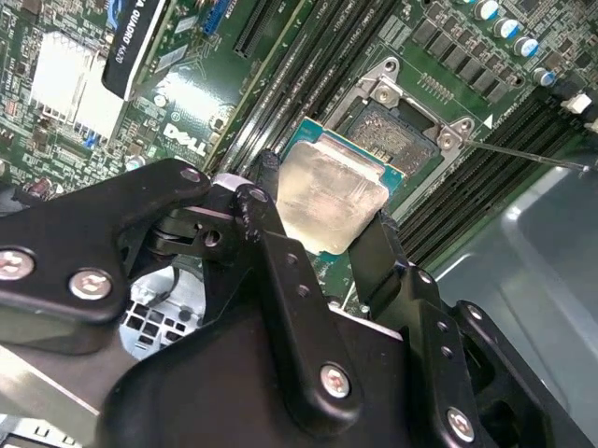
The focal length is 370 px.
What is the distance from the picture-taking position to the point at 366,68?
0.628 feet

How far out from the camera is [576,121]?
19.1 centimetres

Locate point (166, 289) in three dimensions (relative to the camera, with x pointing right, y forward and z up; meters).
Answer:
(-0.105, 0.297, -0.054)

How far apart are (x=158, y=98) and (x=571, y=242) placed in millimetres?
234

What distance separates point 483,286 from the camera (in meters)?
0.23

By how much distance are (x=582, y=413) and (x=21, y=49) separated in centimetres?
31.4

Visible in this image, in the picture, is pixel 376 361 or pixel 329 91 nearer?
pixel 376 361

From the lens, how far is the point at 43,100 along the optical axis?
0.646 feet

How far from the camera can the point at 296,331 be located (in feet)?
0.22

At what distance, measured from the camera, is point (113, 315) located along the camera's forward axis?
0.06 m

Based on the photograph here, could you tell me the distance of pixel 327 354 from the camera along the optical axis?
6.6 centimetres

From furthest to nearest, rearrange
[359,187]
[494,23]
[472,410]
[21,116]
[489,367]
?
[21,116] → [494,23] → [359,187] → [489,367] → [472,410]

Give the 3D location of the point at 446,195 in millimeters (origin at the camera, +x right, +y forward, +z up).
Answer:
(93, 230, 17)

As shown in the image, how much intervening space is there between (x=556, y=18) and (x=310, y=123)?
14.2cm

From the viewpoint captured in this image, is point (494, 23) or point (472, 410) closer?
point (472, 410)

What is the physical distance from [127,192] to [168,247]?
0.77 inches

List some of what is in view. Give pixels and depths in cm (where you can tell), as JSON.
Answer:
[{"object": "cpu", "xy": [332, 191], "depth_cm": 14.2}, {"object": "thin wire locking lever", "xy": [523, 154]}]

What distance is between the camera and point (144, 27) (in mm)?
121
